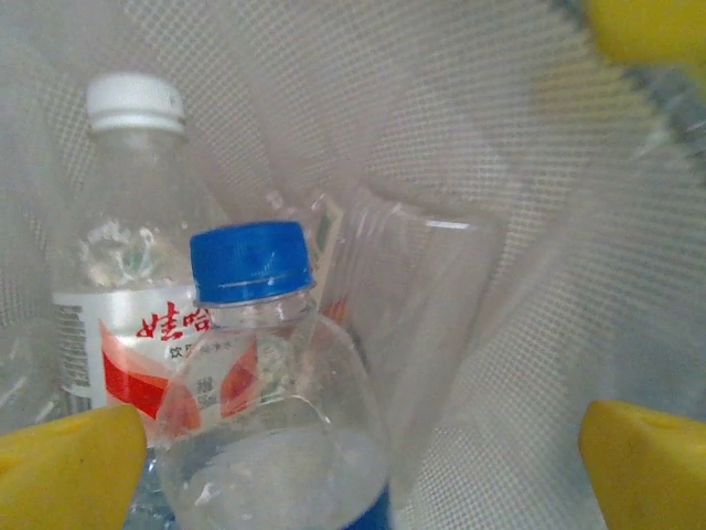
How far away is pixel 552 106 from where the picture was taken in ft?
0.426

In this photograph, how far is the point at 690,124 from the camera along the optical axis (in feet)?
0.362

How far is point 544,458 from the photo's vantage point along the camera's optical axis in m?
0.158

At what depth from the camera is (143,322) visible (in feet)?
0.420

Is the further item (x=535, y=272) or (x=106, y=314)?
(x=535, y=272)

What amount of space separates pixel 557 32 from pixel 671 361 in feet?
0.332

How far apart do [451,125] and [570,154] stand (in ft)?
0.133

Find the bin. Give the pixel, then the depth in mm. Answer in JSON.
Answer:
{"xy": [496, 133], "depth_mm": 145}

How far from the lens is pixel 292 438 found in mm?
103

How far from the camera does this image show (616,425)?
82 mm

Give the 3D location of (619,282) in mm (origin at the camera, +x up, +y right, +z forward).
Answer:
(-6, 83, 134)

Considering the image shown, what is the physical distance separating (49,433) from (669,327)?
0.514 feet

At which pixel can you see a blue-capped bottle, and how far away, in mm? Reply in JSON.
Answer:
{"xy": [261, 377], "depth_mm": 106}

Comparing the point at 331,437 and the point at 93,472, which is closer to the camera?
the point at 93,472

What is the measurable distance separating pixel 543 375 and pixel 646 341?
3.7 cm

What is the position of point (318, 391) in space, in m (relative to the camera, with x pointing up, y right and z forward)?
(-0.032, -0.009, 0.110)

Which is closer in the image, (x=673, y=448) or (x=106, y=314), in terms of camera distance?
(x=673, y=448)

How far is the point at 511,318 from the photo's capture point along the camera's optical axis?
0.163 m

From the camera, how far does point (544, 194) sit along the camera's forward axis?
5.65 inches
